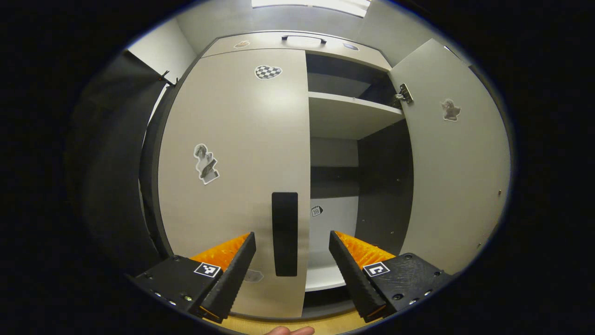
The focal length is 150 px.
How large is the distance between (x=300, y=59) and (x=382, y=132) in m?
0.301

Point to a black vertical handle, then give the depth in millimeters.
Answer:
(284, 233), 157 millimeters

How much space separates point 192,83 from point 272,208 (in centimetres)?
28.5

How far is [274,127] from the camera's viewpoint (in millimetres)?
195

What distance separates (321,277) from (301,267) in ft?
0.616

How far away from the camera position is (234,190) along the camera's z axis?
0.597 feet

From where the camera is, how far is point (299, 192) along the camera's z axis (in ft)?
0.633

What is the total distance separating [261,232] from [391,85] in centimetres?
44.4

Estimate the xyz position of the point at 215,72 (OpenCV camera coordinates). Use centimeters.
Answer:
(-15.1, -20.6, 18.8)

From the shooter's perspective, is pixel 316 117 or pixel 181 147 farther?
pixel 316 117

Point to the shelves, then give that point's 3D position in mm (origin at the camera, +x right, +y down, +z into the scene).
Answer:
[348,111], at (106, -134, 268)

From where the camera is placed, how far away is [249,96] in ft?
0.635

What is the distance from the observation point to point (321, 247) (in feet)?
1.613

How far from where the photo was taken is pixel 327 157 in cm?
49.7

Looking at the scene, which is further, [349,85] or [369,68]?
[349,85]

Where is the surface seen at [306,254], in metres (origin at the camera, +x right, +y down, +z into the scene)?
(0.014, 0.142, 0.186)

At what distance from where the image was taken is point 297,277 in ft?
0.599

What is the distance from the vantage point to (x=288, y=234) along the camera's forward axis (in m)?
0.157

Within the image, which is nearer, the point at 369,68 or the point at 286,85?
the point at 286,85
